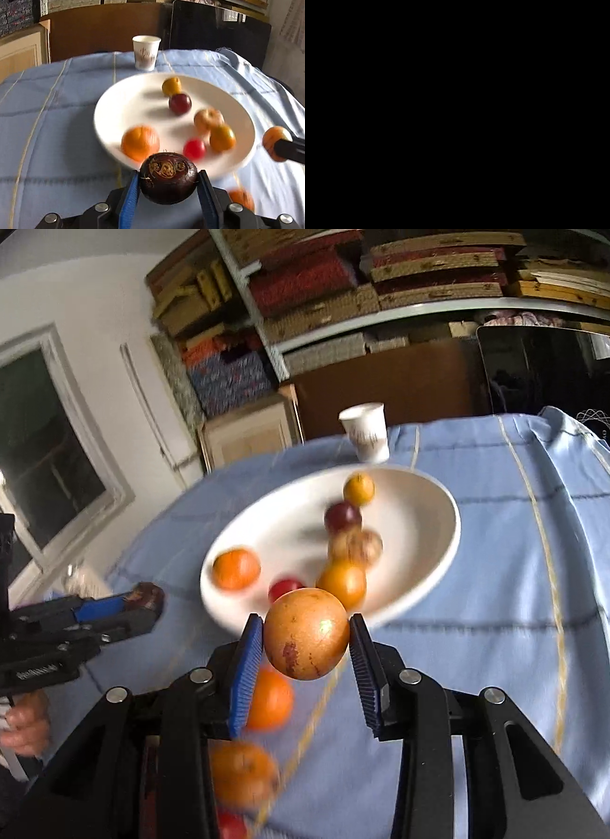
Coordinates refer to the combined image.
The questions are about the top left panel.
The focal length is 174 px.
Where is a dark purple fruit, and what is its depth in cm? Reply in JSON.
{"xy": [168, 178], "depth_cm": 10.8}
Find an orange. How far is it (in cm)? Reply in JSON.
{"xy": [140, 143], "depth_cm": 19.3}
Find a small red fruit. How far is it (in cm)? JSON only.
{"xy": [194, 148], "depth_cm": 21.5}
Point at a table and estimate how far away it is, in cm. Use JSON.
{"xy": [38, 105], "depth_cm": 28.9}
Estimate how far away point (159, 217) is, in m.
0.178
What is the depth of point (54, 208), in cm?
16.0
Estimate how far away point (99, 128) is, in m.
0.213
